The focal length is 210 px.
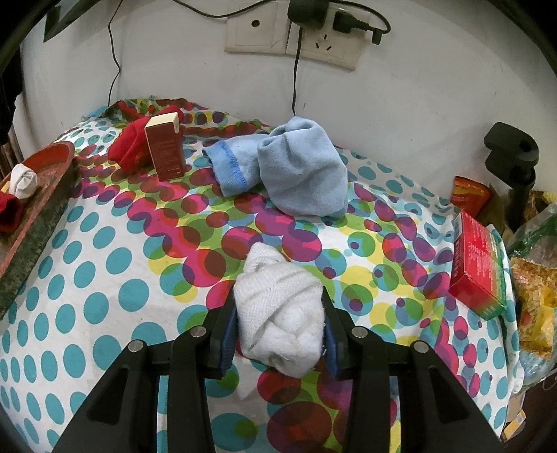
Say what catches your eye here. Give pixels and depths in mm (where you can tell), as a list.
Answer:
- light blue towel [288,171]: 142 mm
- rolled white sock [278,313]: 88 mm
- black clamp stand [512,153]
- red sock [130,144]: 166 mm
- brown carton [165,146]: 163 mm
- red box [479,264]

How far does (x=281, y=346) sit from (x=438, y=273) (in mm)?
149

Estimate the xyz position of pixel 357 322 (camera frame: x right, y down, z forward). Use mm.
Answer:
(51, 55, 125)

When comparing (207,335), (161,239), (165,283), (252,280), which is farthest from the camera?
(161,239)

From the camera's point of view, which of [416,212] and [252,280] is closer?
[252,280]

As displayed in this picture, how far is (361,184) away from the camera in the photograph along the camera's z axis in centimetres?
21.9

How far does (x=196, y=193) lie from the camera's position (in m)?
0.182

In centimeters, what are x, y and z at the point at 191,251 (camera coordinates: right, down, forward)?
(-6.2, 1.0, 14.4)

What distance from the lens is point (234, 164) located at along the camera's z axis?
0.549 feet

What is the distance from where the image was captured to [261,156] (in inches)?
5.88

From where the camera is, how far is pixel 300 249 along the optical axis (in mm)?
157

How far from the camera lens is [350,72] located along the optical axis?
0.186m

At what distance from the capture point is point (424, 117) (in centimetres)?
18.9

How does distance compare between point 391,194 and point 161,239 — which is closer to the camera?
point 161,239

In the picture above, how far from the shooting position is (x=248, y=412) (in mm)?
84

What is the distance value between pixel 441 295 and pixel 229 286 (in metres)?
0.153

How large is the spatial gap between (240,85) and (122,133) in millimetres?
167

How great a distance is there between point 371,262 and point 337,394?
3.96 inches
